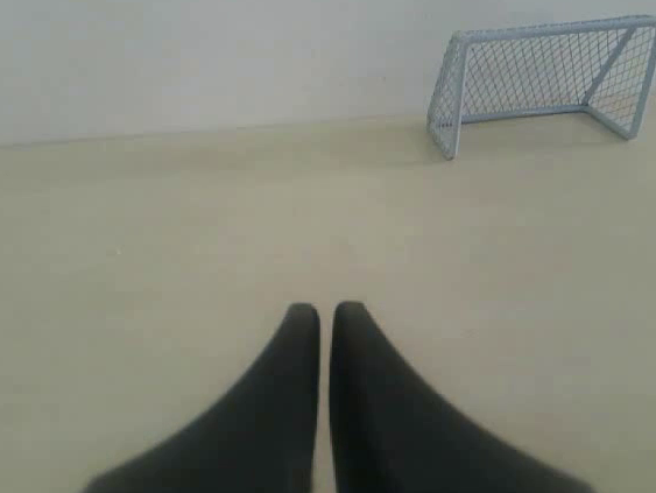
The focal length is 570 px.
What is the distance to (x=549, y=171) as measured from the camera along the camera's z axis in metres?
0.555

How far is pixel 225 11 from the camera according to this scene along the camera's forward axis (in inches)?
23.32

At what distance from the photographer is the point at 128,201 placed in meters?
0.546

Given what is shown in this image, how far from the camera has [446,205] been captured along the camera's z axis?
0.511 meters

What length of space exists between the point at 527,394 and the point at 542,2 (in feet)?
1.536

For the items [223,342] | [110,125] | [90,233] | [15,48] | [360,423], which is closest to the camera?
[360,423]

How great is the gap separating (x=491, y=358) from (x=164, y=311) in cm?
22.4

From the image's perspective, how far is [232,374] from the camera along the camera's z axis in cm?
36.0

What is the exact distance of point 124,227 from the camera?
0.507 m

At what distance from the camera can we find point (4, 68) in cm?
60.7

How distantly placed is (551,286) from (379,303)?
0.125m

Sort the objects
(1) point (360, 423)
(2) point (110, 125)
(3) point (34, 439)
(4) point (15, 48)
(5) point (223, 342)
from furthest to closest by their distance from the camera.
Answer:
1. (2) point (110, 125)
2. (4) point (15, 48)
3. (5) point (223, 342)
4. (3) point (34, 439)
5. (1) point (360, 423)

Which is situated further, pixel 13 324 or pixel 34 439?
pixel 13 324

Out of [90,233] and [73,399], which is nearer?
[73,399]

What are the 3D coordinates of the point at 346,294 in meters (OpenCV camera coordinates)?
(0.014, 0.035, 0.417)

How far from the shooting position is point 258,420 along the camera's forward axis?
0.072 m

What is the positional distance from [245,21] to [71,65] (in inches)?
7.60

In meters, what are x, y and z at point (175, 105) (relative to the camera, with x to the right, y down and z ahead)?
(-0.175, -0.162, 0.652)

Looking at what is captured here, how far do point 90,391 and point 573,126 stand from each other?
550mm

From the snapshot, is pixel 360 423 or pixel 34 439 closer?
pixel 360 423

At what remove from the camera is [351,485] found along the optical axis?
83mm

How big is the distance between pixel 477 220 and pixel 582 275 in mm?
98

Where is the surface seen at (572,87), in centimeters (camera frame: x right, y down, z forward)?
(28.2, -18.3, 65.9)
